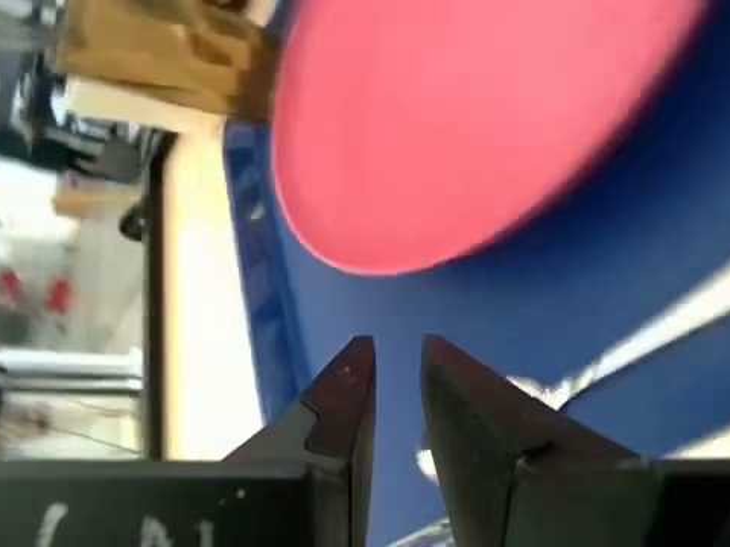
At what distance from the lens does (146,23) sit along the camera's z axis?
305mm

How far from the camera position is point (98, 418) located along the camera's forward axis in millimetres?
3022

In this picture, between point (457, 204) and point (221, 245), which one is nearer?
point (457, 204)

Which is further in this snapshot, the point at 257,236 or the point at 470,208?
the point at 257,236

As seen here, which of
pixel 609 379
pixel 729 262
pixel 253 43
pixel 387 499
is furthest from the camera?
pixel 253 43

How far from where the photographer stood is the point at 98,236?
458.0 centimetres

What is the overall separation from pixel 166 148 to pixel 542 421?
67.4 cm

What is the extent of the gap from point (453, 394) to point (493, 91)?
6.59 inches

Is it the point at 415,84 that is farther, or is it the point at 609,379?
the point at 415,84

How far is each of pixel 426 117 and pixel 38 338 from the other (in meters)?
4.944

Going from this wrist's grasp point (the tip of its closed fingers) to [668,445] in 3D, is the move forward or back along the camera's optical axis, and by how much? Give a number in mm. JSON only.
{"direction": "forward", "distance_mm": 35}

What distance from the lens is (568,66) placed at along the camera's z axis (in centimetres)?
18.2

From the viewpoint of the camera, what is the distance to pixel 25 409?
9.147 feet

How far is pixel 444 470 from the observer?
0.086 m

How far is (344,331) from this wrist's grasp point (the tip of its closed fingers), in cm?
17.2

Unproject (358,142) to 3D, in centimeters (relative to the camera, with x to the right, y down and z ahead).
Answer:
(-0.4, -7.3, 27.5)

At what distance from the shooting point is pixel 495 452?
0.063m

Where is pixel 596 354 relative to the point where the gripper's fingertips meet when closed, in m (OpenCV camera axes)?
(0.070, 0.007, 0.056)

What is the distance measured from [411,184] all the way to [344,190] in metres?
0.047

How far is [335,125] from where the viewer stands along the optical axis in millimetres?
284

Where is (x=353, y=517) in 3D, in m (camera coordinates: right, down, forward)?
(-0.002, 0.033, 0.065)

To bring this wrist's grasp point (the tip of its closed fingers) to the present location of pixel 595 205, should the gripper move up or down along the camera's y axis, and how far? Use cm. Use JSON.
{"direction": "up", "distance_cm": 4.4}

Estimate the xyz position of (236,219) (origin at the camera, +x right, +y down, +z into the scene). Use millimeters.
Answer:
(-103, -43, 393)

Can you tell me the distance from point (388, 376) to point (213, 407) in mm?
218

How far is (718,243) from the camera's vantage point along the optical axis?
0.143m

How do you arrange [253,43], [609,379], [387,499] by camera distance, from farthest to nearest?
[253,43] > [387,499] > [609,379]

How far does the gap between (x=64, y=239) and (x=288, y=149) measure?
500.8 centimetres
